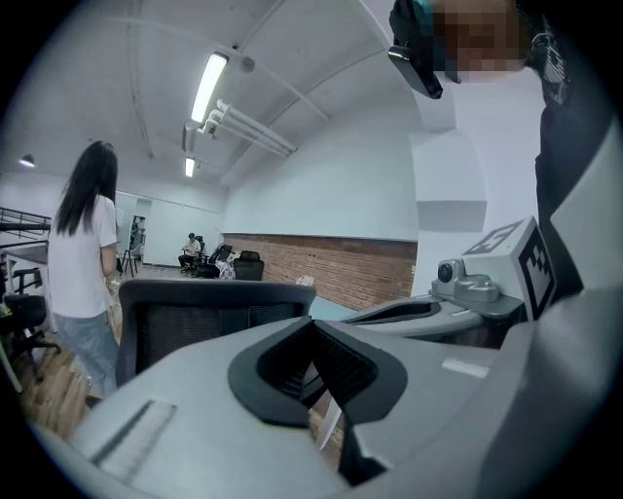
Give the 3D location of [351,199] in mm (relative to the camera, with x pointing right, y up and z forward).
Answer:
(390, 474, 1364)

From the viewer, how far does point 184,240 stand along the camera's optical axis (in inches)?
147.96

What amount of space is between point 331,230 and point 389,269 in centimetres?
68.3

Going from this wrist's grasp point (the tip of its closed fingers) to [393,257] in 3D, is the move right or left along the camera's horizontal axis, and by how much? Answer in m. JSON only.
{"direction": "right", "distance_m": 0.682}

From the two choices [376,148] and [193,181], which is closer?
[376,148]

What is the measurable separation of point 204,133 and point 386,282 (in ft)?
10.352

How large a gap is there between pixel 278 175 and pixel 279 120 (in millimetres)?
902

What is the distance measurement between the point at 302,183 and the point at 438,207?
1.619 metres

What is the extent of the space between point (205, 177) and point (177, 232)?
192.3 centimetres

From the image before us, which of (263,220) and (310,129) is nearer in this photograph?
(310,129)

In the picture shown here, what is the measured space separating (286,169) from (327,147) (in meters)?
0.831

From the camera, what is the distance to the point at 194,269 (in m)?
3.760

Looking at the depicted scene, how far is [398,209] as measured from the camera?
105.6 centimetres

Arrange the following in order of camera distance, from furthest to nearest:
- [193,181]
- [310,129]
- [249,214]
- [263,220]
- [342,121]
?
[193,181], [249,214], [263,220], [310,129], [342,121]

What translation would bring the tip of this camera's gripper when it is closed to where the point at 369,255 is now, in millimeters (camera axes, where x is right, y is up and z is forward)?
(520, -19, 1186)

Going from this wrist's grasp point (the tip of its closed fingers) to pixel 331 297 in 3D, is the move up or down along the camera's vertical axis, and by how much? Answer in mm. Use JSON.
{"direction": "down", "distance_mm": 483}

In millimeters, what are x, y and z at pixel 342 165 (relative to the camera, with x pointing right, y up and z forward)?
(333, 912, 1476)

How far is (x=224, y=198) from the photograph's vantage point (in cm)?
442.1

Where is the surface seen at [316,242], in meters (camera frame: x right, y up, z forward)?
(0.060, 0.069, 1.749)

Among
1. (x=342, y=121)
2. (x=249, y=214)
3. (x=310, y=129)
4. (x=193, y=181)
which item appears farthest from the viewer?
(x=193, y=181)

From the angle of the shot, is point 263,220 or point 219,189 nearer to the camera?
point 263,220

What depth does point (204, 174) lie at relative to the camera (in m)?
3.596

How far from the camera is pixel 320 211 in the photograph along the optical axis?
163.3 cm

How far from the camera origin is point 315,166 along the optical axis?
1766 mm

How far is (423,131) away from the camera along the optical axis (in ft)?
2.473

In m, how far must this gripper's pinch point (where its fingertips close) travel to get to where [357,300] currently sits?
1.365

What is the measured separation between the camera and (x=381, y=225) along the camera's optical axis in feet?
3.785
